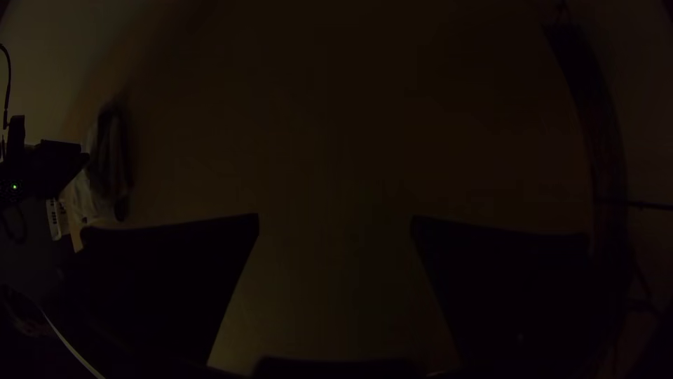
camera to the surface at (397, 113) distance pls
193 mm
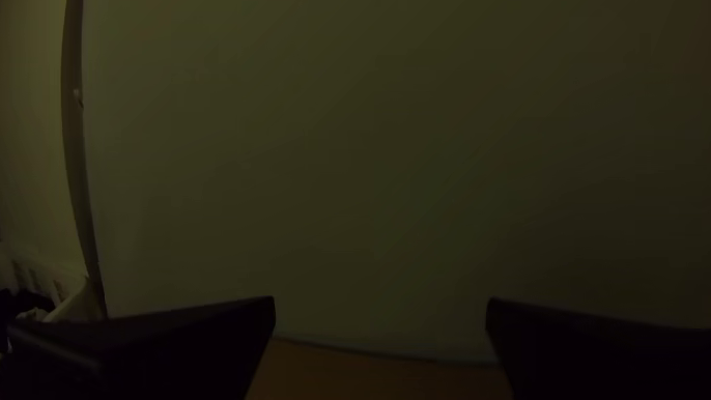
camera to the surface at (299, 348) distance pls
616 mm
